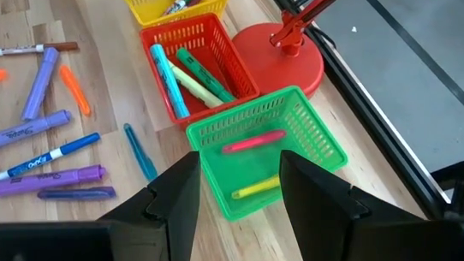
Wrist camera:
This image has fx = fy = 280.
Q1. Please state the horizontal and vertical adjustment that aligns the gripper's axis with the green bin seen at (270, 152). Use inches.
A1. Right by 2.3 in / down by 4.7 in.

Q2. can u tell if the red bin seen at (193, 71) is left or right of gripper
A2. Left.

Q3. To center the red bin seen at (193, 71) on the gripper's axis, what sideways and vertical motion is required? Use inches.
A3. Left by 1.8 in / down by 1.1 in.

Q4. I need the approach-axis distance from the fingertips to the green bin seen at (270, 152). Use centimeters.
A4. About 22.5 cm.

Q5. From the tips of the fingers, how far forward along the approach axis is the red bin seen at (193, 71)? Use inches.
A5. About 11.8 in.

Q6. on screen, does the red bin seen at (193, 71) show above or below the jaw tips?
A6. Above.

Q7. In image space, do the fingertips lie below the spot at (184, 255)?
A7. No.

